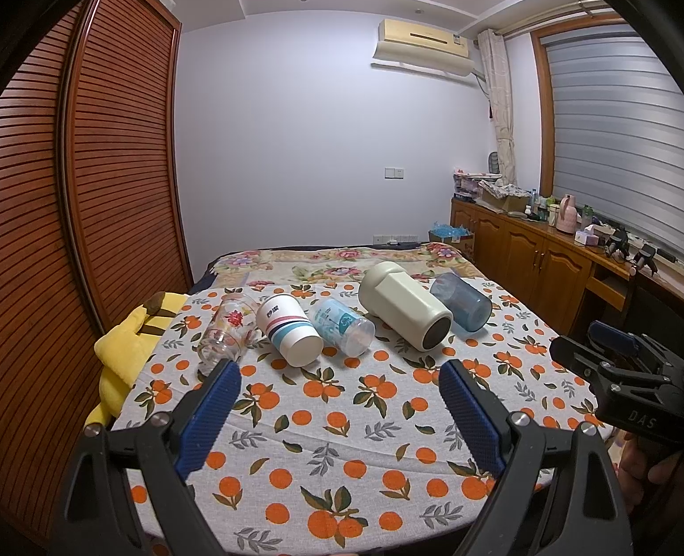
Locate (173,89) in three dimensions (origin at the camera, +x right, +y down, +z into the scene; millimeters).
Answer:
(-824, -939, 893)

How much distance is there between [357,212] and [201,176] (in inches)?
55.09

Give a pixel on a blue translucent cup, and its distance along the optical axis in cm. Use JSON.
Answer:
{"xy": [460, 300], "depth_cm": 40.1}

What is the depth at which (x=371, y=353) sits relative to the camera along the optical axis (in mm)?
359

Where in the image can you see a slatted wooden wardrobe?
(78,205)

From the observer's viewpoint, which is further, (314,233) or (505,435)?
(314,233)

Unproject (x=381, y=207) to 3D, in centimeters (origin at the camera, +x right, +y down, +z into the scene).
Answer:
(35.0, -62.4, 232.1)

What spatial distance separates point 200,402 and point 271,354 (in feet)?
0.930

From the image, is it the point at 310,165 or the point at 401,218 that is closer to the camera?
the point at 310,165

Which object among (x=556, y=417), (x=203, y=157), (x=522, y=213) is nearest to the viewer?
(x=556, y=417)

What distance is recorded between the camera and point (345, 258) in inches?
57.88

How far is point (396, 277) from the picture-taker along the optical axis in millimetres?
395

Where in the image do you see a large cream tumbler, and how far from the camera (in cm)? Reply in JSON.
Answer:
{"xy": [403, 310], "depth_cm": 35.5}

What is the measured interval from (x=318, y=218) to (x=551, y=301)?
188.5cm

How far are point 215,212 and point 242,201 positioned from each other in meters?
0.265

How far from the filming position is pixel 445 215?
2432 mm

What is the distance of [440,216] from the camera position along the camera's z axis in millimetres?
2430

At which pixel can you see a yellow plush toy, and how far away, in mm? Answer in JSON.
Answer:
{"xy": [131, 343], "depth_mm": 439}

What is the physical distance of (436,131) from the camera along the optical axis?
2.091 metres

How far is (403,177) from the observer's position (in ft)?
7.349

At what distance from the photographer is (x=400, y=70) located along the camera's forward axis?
71.68 inches

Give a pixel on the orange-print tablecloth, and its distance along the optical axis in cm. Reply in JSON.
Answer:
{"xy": [326, 417], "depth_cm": 25.8}
